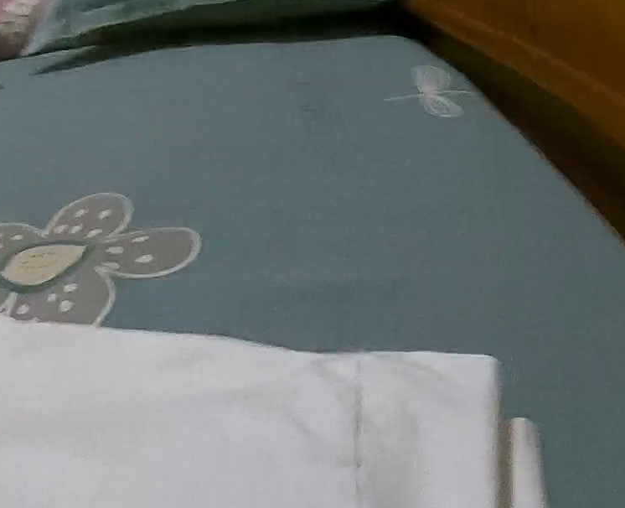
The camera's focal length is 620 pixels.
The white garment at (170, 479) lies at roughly 0.18 m from the camera.
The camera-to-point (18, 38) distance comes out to 0.74 m.
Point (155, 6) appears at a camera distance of 0.66 m.
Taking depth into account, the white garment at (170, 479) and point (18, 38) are 0.75 m apart.
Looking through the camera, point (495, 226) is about 0.33 m away.
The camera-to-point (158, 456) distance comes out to 0.18 m.
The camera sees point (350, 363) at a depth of 0.22 m.
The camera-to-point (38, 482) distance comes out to 0.17 m.
